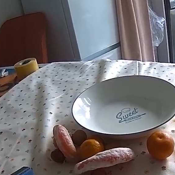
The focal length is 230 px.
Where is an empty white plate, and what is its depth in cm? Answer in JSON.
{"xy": [127, 108], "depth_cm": 46.4}
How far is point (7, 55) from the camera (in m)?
1.33
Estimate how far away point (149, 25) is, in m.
1.42
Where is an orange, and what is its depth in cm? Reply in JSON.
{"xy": [91, 147], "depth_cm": 34.2}
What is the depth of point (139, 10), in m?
1.34
